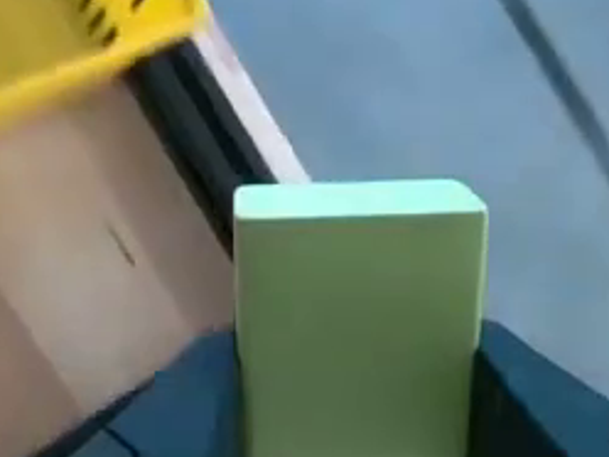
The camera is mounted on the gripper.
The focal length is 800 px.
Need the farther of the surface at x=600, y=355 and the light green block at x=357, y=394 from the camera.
The surface at x=600, y=355.
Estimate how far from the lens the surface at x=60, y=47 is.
256 mm.
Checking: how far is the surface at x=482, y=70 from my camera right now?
1590 mm.
